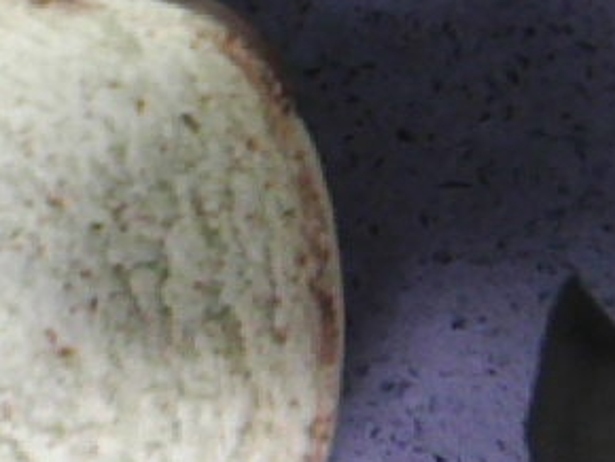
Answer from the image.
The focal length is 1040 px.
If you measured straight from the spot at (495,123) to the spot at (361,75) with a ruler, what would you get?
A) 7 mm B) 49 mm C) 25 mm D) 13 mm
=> C
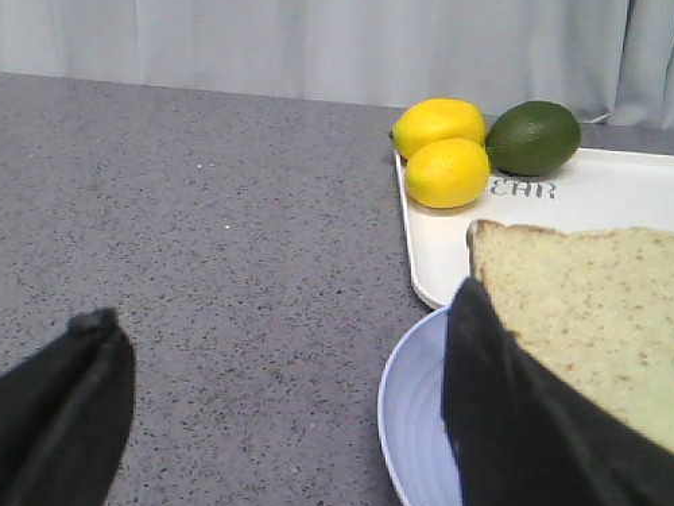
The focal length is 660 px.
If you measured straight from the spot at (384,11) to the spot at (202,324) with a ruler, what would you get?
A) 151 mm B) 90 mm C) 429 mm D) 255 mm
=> C
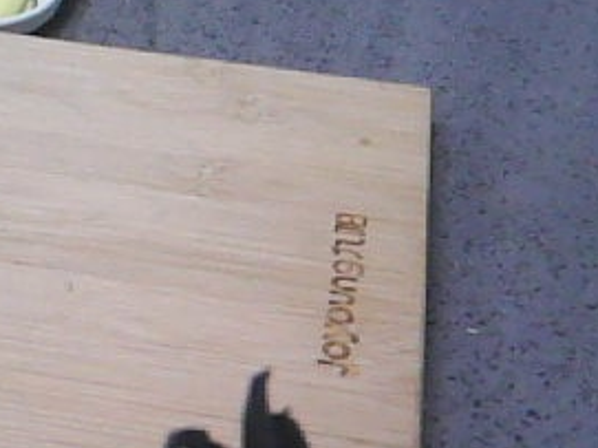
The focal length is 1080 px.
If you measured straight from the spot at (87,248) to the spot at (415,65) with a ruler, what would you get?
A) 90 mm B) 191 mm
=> B
